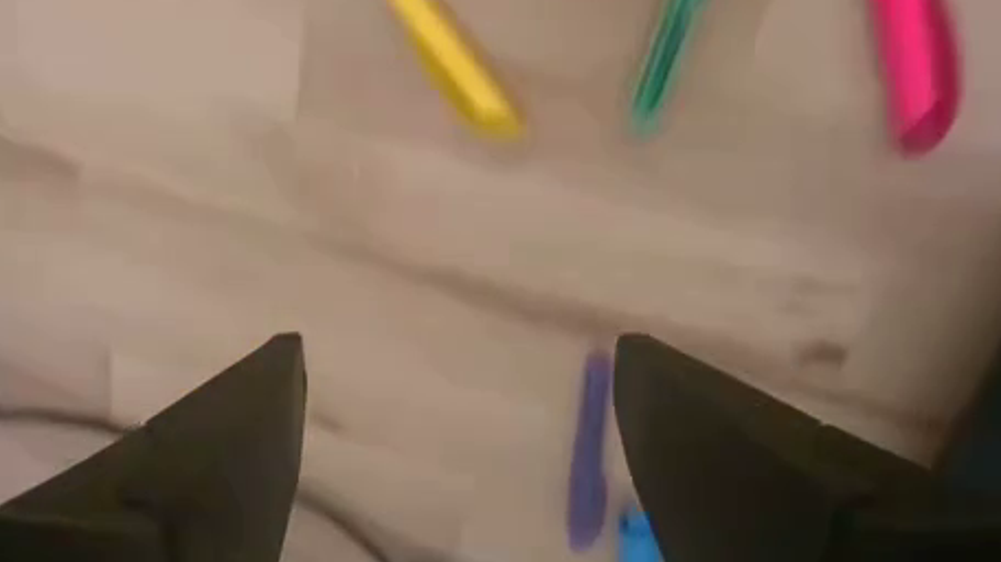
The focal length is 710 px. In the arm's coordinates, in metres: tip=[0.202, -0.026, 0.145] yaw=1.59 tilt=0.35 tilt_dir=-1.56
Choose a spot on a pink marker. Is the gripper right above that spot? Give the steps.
Pink marker: at (918, 53)
Spot straight below the gripper: (585, 148)
Gap right in the image ≈ 0.091 m
Gap up in the image ≈ 0.036 m
Image right, in the arm's axes = (cos(yaw), sin(yaw)) = (cos(1.59), sin(1.59)) = (-0.019, 1.000)
Image up, in the arm's axes = (-sin(yaw), cos(yaw)) = (-1.000, -0.019)
Move = gap right × image right + gap up × image up = 0.091 × (-0.019, 1.000) + 0.036 × (-1.000, -0.019) = (-0.038, 0.090) m
Goal = tip + move = (0.202, -0.026) + (-0.038, 0.090) = (0.164, 0.064) m
Distance to move = √((-0.038)² + 0.090²) = 0.098 m
Lined up (within 0.02 m)? 0.098 ≥ 0.02, so no
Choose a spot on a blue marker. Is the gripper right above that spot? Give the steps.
Blue marker: at (639, 560)
Spot straight below the gripper: (585, 148)
Gap right in the image ≈ 0.038 m
Gap up in the image ≈ -0.166 m
Image right, in the arm's axes = (cos(yaw), sin(yaw)) = (cos(1.59), sin(1.59)) = (-0.019, 1.000)
Image up, in the arm's axes = (-sin(yaw), cos(yaw)) = (-1.000, -0.019)
Move = gap right × image right + gap up × image up = 0.038 × (-0.019, 1.000) + (-0.166) × (-1.000, -0.019) = (0.165, 0.041) m
Goal = tip + move = (0.202, -0.026) + (0.165, 0.041) = (0.367, 0.015) m
Distance to move = √(0.165² + 0.041²) = 0.170 m
Lined up (within 0.02 m)? 0.170 ≥ 0.02, so no
